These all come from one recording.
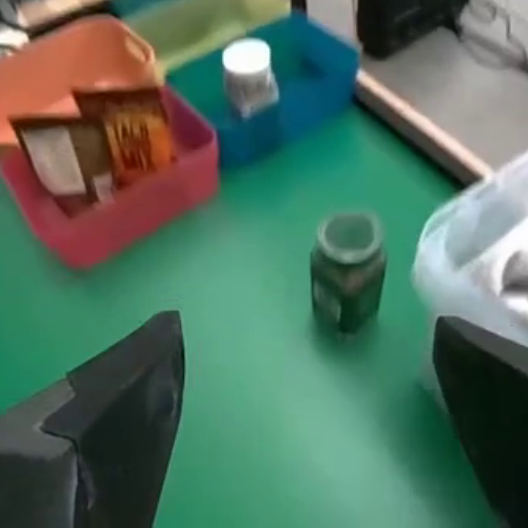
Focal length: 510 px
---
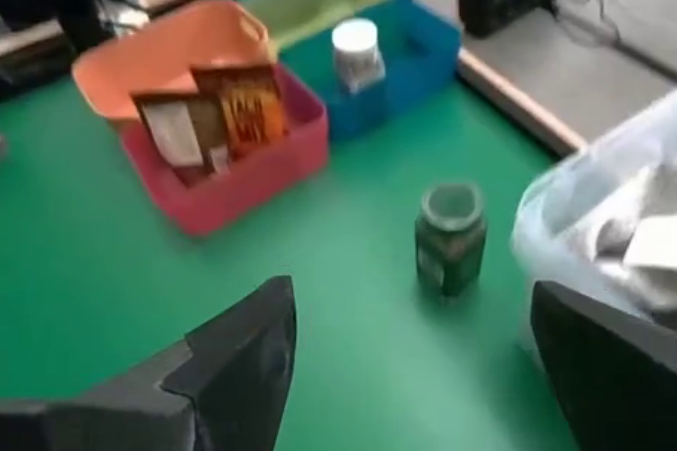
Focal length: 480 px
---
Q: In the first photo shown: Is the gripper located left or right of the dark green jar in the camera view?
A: left
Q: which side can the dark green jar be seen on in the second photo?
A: right
